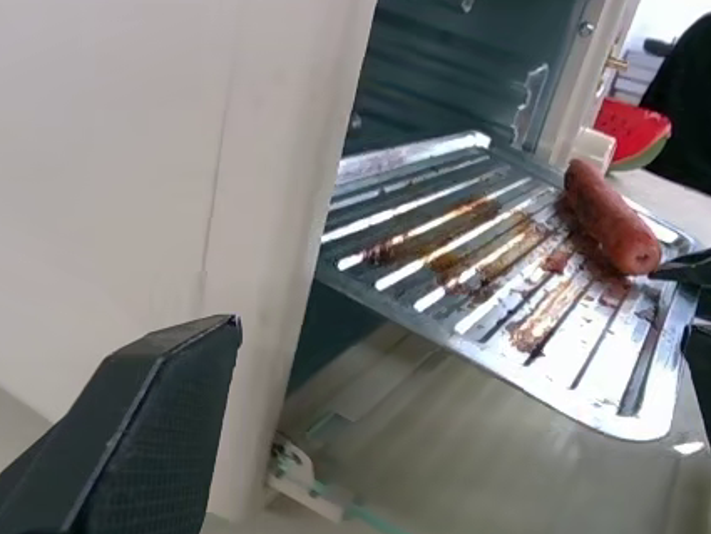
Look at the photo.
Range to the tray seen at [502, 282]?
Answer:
Estimated at 0.244 m.
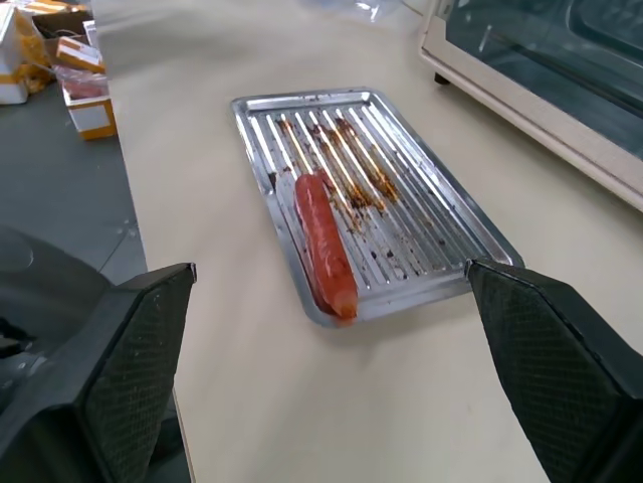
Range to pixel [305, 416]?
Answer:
Estimated at 0.168 m.
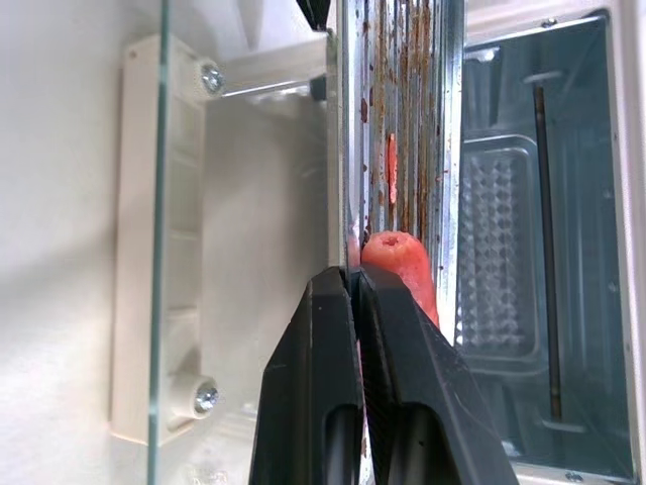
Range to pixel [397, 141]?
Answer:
Estimated at 0.137 m.
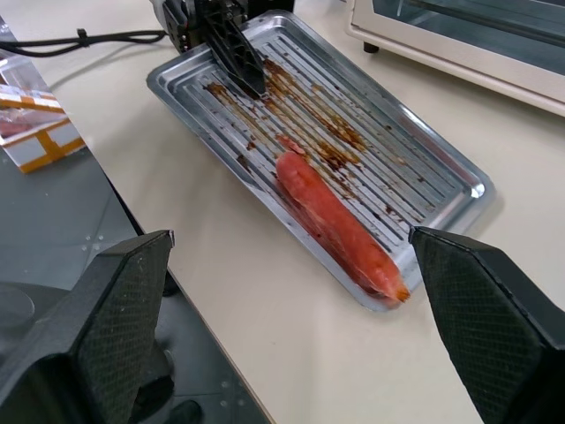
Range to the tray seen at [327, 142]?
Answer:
Estimated at 0.257 m.
